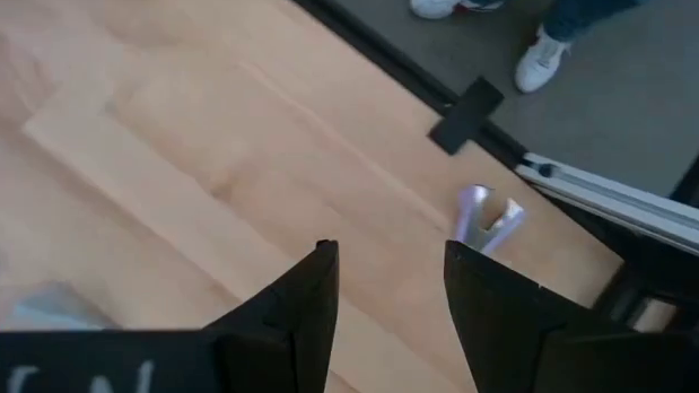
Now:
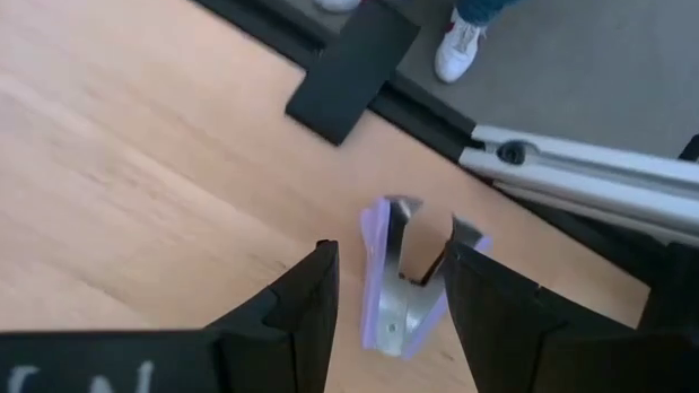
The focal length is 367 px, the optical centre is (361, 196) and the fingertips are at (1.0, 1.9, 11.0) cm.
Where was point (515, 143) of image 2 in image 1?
[548, 166]
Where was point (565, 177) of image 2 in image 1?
[573, 188]
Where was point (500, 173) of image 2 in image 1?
[538, 181]
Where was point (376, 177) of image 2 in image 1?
[469, 173]
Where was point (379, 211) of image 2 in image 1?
[472, 191]
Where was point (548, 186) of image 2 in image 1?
[566, 193]
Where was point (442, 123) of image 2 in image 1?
[508, 148]
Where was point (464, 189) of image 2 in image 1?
[516, 185]
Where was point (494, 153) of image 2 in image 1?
[535, 169]
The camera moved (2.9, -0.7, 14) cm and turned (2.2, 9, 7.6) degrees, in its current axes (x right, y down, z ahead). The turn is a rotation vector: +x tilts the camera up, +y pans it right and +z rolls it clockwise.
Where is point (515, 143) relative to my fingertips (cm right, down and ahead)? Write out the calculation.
Match in image 1: (548, 166)
Lens distortion: small
Corrected for the turn = (548, 166) rotated by (-2.2, -9, -7.6) degrees = (476, 162)
Parallax in x = 476 − 515 = -39 px
Pixels from centre = 476 − 361 = 115 px
Depth = (focal length × move right − pixels from centre × move ahead) / parallax = (367 × 2.9 − 115 × 14) / (-39) = (1064.3 − 1610) / (-39) = -545.7 / (-39) = 14.0 cm
Right of the camera = (x − centre x) × depth / focal length = (515 − 361) × 14.0 / 367 = 5.9 cm
Down from the camera = (y − centre y) × depth / focal length = (143 − 196) × 14.0 / 367 = -2.0 cm
From the fingertips = (right, down, depth) − fingertips = (5.9, -2.0, 14.0) − (1.0, 1.9, 11.0) = (4.9, -3.9, 3.0) cm
If I closed now, would that point be between the fingertips? no
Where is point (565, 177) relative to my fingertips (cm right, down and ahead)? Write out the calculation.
Match in image 1: (573, 188)
Lens distortion: small
Corrected for the turn = (573, 188) rotated by (-2.2, -9, -7.6) degrees = (500, 180)
Parallax in x = 500 − 565 = -65 px
Pixels from centre = 500 − 361 = 139 px
Depth = (focal length × move right − pixels from centre × move ahead) / parallax = (367 × 2.9 − 139 × 14) / (-65) = (1064.3 − 1946) / (-65) = -881.7 / (-65) = 13.6 cm
Right of the camera = (x − centre x) × depth / focal length = (565 − 361) × 13.6 / 367 = 7.6 cm
Down from the camera = (y − centre y) × depth / focal length = (177 − 196) × 13.6 / 367 = -0.7 cm
From the fingertips = (right, down, depth) − fingertips = (7.6, -0.7, 13.6) − (1.0, 1.9, 11.0) = (6.6, -2.6, 2.6) cm
If I closed now, would that point be between the fingertips? no
